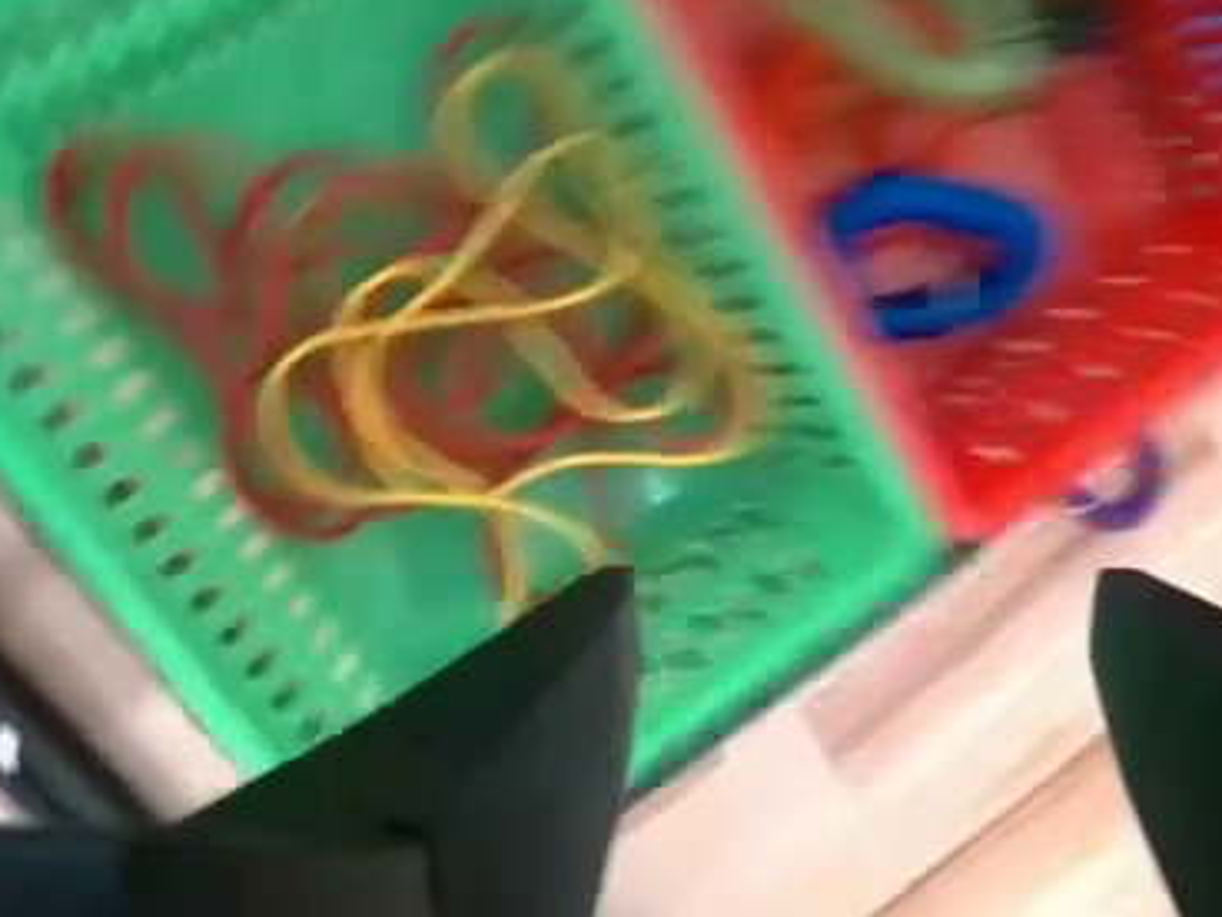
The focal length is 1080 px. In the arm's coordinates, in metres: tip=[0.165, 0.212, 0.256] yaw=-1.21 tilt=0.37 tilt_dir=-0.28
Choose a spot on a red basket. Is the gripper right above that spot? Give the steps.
Red basket: pixel (1100, 131)
Going straight down, the gripper lands at: (700, 504)
Error right in the picture ≈ 0.096 m
Error up in the picture ≈ 0.081 m
Picture right, in the arm's axes = (cos(yaw), sin(yaw)) = (cos(-1.21), sin(-1.21)) = (0.353, -0.936)
Picture up, in the arm's axes = (-sin(yaw), cos(yaw)) = (0.936, 0.353)
Move = error right × picture right + error up × picture up = 0.096 × (0.353, -0.936) + 0.081 × (0.936, 0.353) = (0.110, -0.061) m
New position = tip + move = (0.165, 0.212) + (0.110, -0.061) = (0.275, 0.151) m
Distance to move = √(0.110² + (-0.061)²) = 0.126 m
Lined up (within 0.02 m)? 0.126 ≥ 0.02, so no
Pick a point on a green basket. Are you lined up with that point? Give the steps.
Green basket: pixel (137, 264)
Going straight down, the gripper lands at: (700, 504)
Error right in the picture ≈ -0.102 m
Error up in the picture ≈ 0.046 m
Picture right, in the arm's axes = (cos(yaw), sin(yaw)) = (cos(-1.21), sin(-1.21)) = (0.353, -0.936)
Picture up, in the arm's axes = (-sin(yaw), cos(yaw)) = (0.936, 0.353)
Move = error right × picture right + error up × picture up = -0.102 × (0.353, -0.936) + 0.046 × (0.936, 0.353) = (0.007, 0.112) m
New position = tip + move = (0.165, 0.212) + (0.007, 0.112) = (0.172, 0.324) m
Distance to move = √(0.007² + 0.112²) = 0.112 m
Lined up (within 0.02 m)? 0.112 ≥ 0.02, so no
